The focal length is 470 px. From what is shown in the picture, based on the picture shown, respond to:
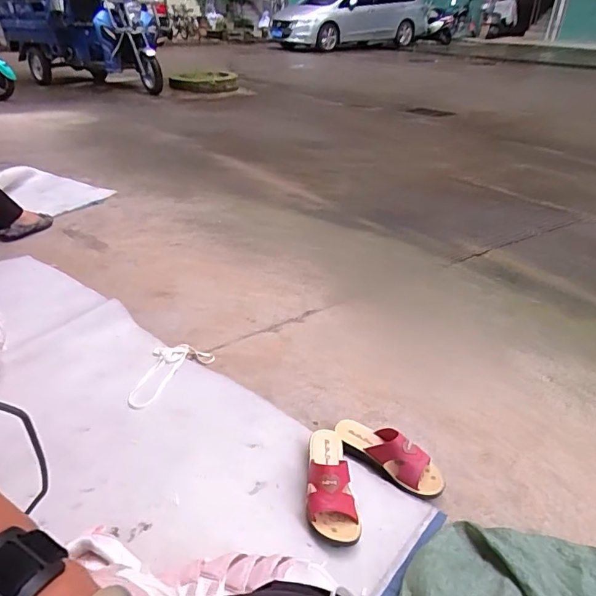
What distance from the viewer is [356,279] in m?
1.634

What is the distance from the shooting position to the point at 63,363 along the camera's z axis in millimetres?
1172

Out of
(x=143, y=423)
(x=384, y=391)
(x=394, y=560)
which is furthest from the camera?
(x=384, y=391)

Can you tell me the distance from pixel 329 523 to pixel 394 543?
11.2 cm

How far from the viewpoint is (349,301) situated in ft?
4.921

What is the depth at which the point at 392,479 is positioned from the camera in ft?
2.942

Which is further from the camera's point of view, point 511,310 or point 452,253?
point 452,253

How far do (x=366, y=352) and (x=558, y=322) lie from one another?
25.44 inches

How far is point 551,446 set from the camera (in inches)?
39.62

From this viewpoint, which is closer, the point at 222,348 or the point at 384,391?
the point at 384,391

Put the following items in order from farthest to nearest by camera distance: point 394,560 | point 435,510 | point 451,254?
point 451,254, point 435,510, point 394,560

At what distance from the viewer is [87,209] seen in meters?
2.001

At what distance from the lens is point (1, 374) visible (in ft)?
3.641

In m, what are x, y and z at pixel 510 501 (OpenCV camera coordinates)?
(0.398, 0.380, 0.886)

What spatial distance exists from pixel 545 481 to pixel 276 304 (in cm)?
83.8

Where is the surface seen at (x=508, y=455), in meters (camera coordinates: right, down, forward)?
(0.434, 0.325, 0.978)

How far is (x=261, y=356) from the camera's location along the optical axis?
123.6 centimetres

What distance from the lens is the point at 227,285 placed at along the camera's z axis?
5.081ft

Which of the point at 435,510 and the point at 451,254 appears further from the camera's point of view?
the point at 451,254

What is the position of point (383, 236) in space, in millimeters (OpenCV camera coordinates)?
(368, -267, 2043)

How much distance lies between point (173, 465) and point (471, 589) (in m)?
0.557

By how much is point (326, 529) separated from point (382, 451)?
18.5cm

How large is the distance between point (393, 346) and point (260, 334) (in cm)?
37.3
